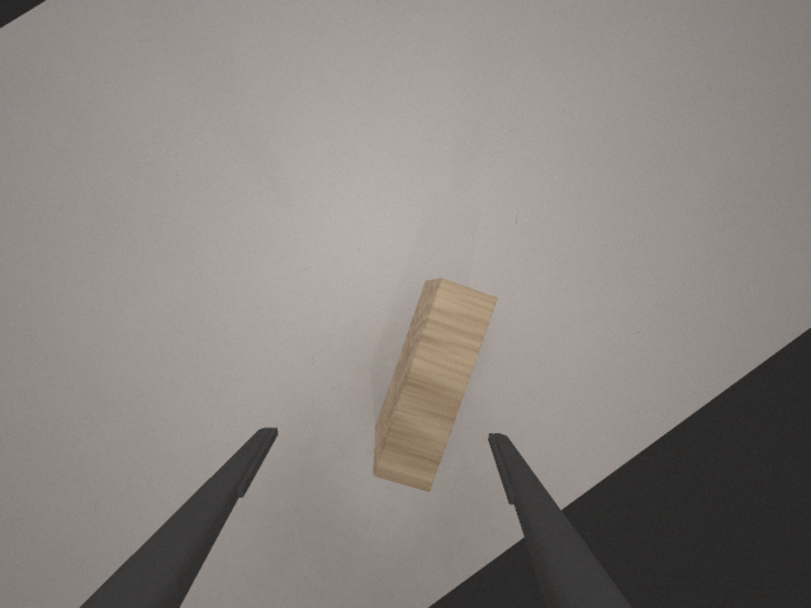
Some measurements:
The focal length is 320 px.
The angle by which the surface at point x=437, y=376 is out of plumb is 90°.
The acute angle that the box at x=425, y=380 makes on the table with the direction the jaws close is 72°.
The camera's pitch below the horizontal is 85°.
